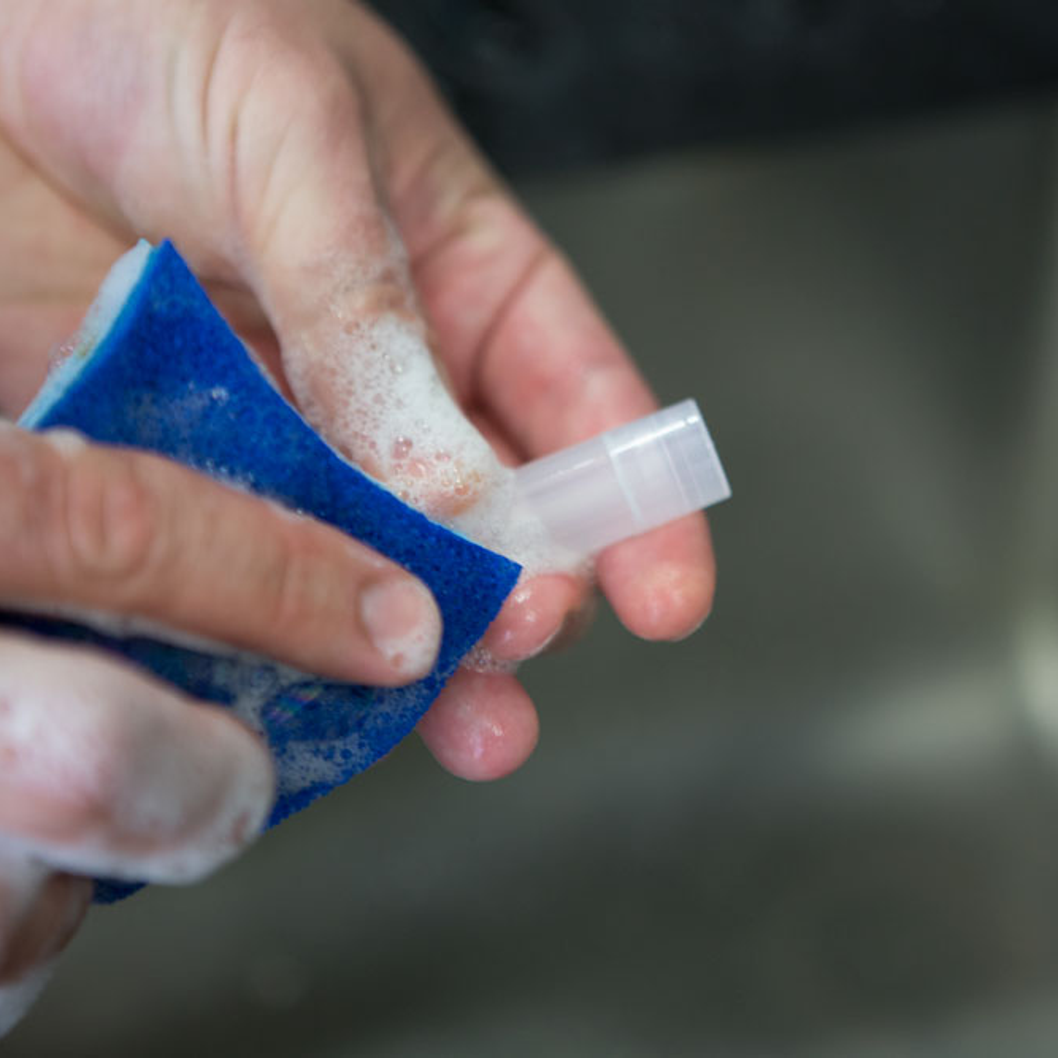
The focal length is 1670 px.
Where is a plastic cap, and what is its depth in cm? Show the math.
Position in the image: (627, 479)
Edge pixels: (533, 509), (716, 451)
Apparent size = sqrt((716 - 533)^2 + (509 - 451)^2) = 192 px
Actual size ≈ 2.9 cm
Depth = focal length * actual size / apparent size = 1670 * 2.9 / 192 = 25.2 cm
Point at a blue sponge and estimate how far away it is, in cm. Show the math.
Position in the image: (294, 467)
Edge pixels: (127, 300), (394, 743)
Apparent size = sqrt((394 - 127)^2 + (743 - 300)^2) = 517 px
Actual size ≈ 6.7 cm
Depth = focal length * actual size / apparent size = 1670 * 6.7 / 517 = 21.6 cm
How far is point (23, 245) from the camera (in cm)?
28.8
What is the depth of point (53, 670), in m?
0.183
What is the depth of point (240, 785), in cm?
19.9
